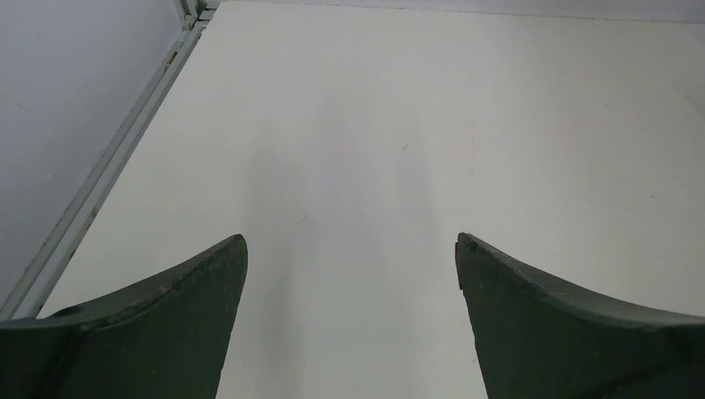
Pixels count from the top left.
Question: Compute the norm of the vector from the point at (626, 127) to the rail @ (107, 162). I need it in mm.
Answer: Approximately 502 mm.

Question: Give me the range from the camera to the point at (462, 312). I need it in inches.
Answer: Approximately 9.2 in.

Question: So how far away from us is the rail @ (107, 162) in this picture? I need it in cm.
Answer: Approximately 34.4 cm.

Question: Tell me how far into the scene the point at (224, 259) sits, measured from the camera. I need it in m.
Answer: Approximately 0.121 m.

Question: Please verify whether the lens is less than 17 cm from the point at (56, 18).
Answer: No.

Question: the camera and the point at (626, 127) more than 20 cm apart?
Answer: Yes.

